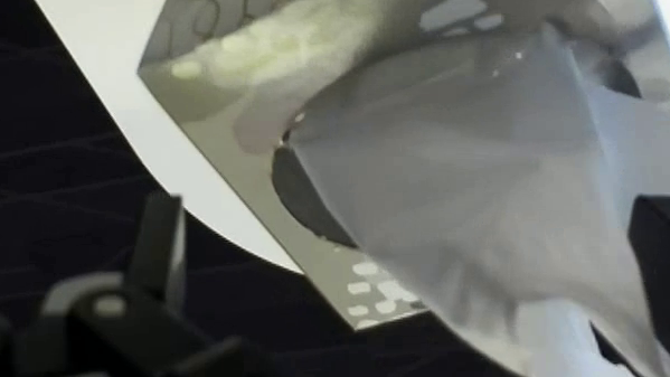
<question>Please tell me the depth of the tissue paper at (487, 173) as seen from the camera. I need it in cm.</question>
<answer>About 17.3 cm.</answer>
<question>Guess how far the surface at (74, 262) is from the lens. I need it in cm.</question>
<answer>About 167.0 cm.</answer>
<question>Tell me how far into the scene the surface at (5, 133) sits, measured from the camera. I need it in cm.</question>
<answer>About 142.2 cm.</answer>
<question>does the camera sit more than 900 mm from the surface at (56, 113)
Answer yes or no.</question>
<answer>Yes.</answer>
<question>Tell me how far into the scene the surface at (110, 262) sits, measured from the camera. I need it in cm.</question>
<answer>About 166.7 cm.</answer>
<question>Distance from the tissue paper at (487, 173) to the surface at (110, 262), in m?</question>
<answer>About 1.581 m.</answer>
